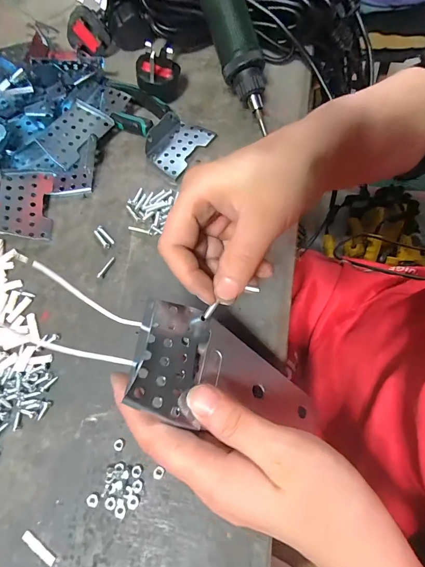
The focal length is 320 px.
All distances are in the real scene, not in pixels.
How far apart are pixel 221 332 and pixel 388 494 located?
0.740ft

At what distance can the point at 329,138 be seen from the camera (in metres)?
0.182

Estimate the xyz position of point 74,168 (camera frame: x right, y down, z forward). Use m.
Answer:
(-0.137, -0.113, 0.311)

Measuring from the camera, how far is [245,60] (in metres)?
0.302

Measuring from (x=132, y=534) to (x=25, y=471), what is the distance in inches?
3.46

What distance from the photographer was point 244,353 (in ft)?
0.690

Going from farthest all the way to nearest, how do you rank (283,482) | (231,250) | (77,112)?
(77,112) > (231,250) > (283,482)

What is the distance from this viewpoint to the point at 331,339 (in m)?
0.378

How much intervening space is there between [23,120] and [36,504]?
0.332 metres

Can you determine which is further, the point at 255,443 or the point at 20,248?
the point at 20,248

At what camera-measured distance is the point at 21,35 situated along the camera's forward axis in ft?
1.364

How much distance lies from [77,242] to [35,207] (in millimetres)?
54

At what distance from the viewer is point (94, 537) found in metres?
0.210

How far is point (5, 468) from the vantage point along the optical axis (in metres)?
0.225

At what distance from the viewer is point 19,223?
291mm

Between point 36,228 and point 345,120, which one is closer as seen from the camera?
point 345,120

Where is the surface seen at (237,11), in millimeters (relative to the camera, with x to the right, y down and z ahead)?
(23, -253, 294)

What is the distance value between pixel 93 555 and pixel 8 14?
619 mm

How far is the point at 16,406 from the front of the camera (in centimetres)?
23.9

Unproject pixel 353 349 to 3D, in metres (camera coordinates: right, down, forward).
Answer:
(0.157, 0.074, 0.353)

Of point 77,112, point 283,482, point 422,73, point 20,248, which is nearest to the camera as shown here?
point 283,482

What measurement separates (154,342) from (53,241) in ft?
0.595

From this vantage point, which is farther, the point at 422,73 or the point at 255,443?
the point at 422,73
